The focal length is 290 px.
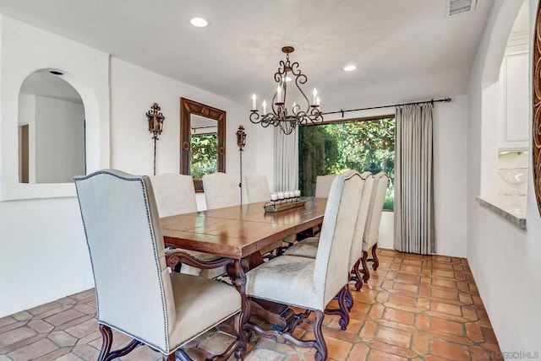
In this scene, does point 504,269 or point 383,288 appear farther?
point 383,288

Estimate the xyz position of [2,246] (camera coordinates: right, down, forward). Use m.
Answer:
(-2.12, 0.53, 2.27)

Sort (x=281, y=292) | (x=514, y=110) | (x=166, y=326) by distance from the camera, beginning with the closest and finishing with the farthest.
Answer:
(x=166, y=326)
(x=281, y=292)
(x=514, y=110)

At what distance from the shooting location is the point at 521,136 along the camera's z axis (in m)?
2.43

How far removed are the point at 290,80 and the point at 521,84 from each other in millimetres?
2234

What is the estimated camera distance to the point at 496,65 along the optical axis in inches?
90.3

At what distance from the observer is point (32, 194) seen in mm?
2414

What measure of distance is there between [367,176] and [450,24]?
1.40 meters

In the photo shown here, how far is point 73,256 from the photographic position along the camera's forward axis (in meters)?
2.71

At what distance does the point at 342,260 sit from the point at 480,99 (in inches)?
81.1

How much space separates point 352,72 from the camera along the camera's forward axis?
3.24m

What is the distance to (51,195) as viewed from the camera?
8.36 ft

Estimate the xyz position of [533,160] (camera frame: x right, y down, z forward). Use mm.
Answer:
(1058, -80, 1152)

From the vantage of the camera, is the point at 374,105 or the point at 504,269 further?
the point at 374,105

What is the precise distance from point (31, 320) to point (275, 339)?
6.33 ft

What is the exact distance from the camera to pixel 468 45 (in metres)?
2.58

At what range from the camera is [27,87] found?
372 centimetres

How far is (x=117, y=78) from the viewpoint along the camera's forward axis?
3.03m

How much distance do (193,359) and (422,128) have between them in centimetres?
397

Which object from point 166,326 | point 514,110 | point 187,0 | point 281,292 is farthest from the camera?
point 514,110

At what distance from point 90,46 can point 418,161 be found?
4197 millimetres

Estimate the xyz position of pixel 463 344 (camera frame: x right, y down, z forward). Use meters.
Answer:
(1.25, 1.06, 1.85)

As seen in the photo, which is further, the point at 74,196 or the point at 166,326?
the point at 74,196
